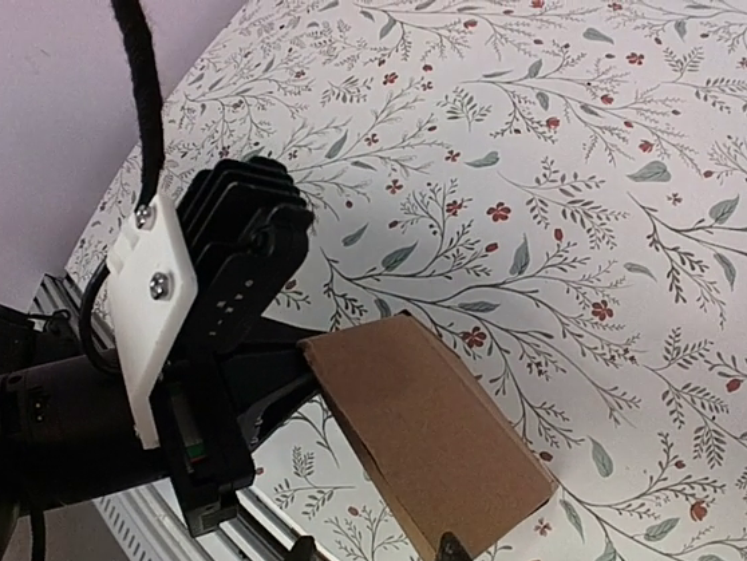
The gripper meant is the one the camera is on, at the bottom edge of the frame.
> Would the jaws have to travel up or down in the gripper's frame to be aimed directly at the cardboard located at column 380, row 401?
down
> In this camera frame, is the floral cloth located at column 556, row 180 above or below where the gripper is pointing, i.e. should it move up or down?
up
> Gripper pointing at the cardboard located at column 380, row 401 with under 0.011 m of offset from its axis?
no
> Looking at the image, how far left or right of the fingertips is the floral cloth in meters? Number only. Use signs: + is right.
0.140
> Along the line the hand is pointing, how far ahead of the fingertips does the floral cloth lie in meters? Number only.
0.261
